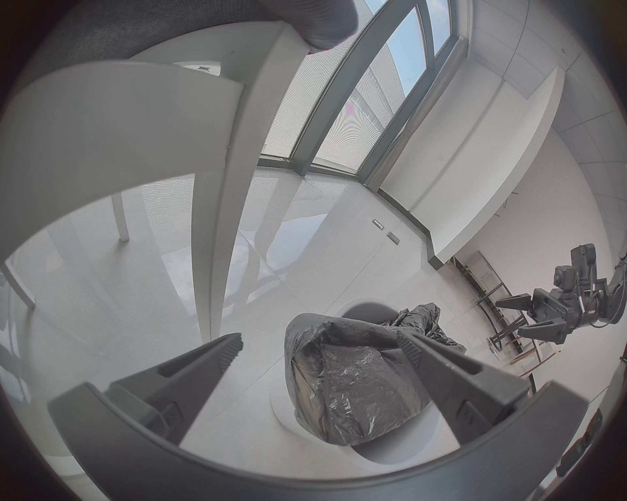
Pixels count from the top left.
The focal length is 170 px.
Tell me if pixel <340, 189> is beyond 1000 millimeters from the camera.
Yes
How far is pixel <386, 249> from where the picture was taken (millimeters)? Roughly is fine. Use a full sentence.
Pixel <386, 249> lies at roughly 1053 millimeters from the camera.
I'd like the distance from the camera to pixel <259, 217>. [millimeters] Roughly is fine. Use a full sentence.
Pixel <259, 217> sits 639 millimeters from the camera.
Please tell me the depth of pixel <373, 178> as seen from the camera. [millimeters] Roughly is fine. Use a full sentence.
Pixel <373, 178> is at a depth of 2294 millimeters.
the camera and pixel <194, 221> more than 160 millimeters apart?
No
